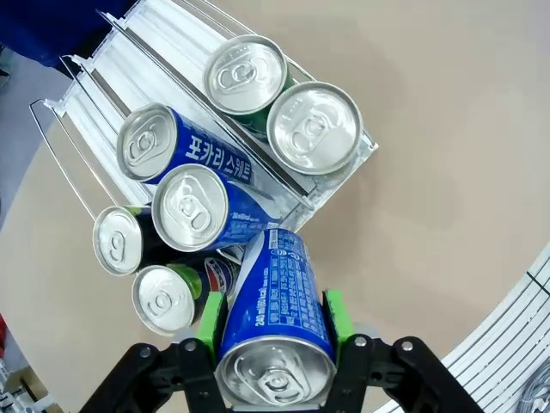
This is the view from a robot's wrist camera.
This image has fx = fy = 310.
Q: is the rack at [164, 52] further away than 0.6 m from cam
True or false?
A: false
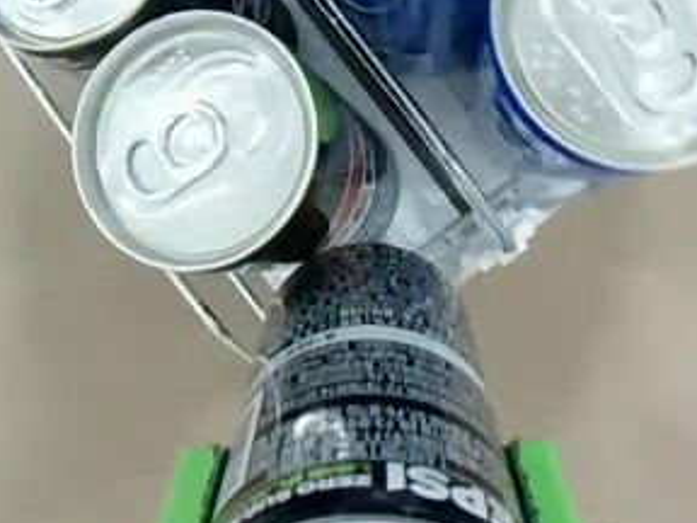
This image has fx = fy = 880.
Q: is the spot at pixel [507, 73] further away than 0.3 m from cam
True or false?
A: false
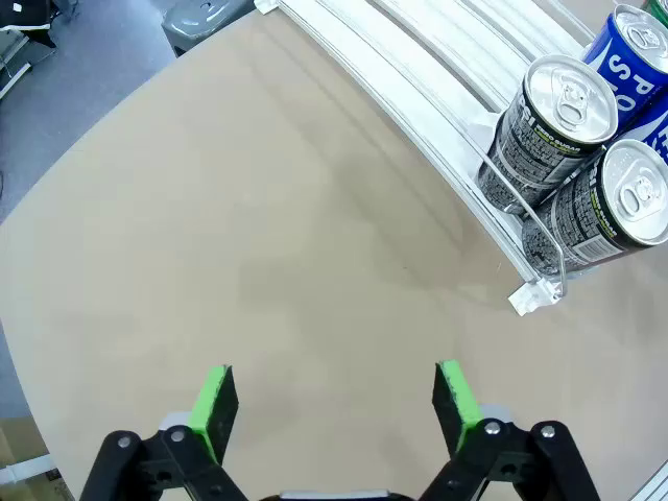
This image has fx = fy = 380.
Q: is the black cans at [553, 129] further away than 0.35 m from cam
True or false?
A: false
